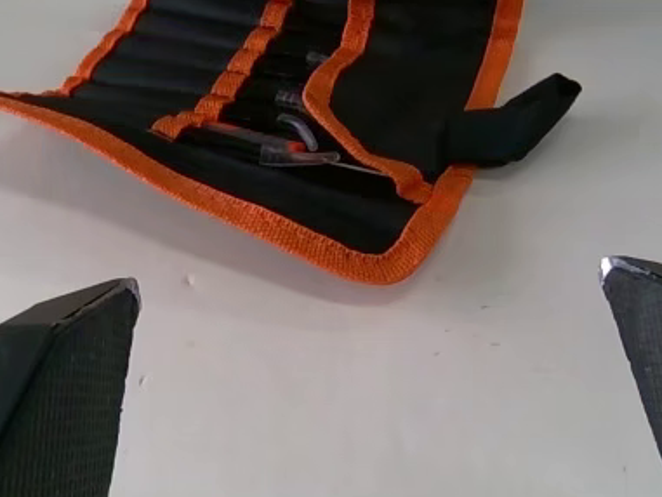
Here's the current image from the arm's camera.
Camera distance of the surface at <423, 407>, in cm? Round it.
16 centimetres
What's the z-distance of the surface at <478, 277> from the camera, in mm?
185 millimetres
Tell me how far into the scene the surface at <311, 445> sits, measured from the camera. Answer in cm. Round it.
16 centimetres
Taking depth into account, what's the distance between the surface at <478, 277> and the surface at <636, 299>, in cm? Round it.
9 centimetres
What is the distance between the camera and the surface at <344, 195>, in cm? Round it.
20 centimetres
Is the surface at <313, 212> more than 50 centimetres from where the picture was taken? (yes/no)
No
